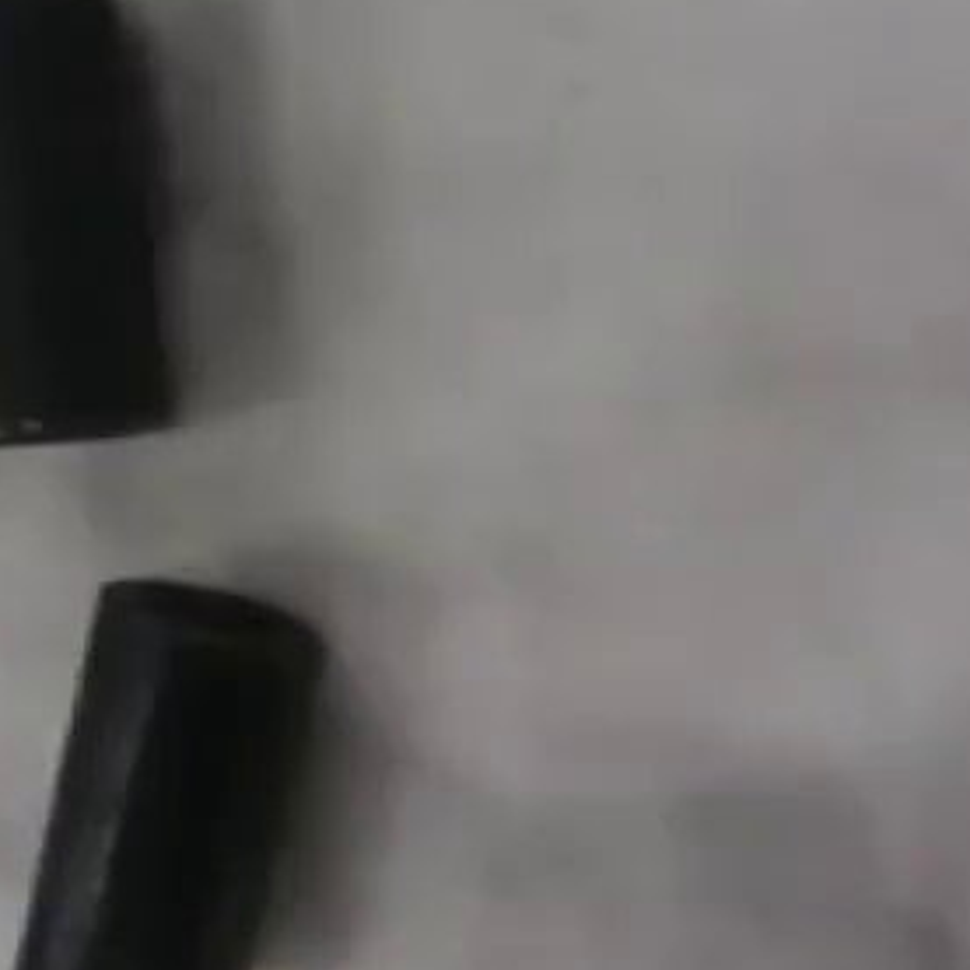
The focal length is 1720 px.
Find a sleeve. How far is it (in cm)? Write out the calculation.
Location: (176, 807)
Opposite edges: (55, 797), (288, 849)
Span in pixels = √((288 − 55)² + (849 − 797)²) = 239 px
Physical span ≈ 1.8 cm
Distance = focal length × physical span ÷ span in pixels = 1720 × 1.8 ÷ 239 = 13.0 cm
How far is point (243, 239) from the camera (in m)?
0.141
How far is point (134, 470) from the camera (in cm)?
14.6
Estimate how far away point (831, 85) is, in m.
0.130
